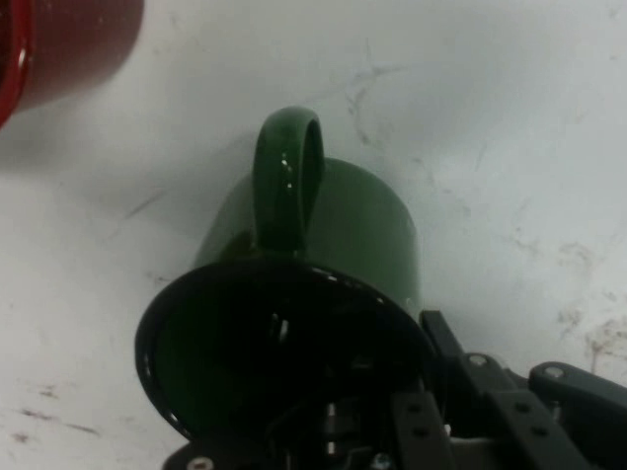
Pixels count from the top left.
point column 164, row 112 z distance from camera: 27.1 cm
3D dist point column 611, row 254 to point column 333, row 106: 13.6 cm
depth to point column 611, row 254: 26.0 cm
